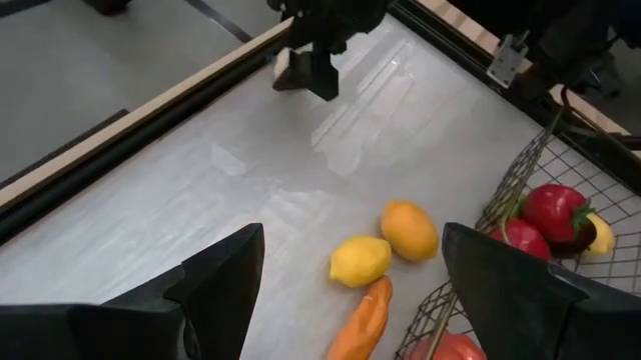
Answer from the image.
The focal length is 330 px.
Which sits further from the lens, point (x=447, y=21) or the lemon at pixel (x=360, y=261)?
point (x=447, y=21)
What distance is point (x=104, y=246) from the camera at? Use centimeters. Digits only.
30.8
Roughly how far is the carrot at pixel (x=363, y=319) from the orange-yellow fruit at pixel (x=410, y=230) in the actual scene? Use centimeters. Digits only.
11.2
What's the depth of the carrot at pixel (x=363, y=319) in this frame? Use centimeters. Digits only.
31.8
